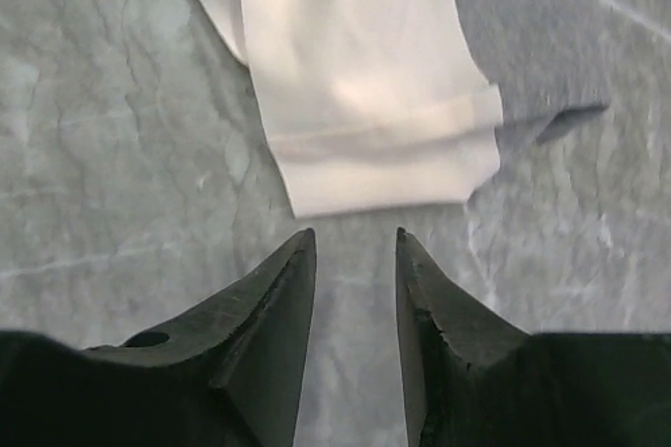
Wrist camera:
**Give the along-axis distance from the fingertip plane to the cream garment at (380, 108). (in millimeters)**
37 millimeters

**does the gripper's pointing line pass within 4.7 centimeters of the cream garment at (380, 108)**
Yes

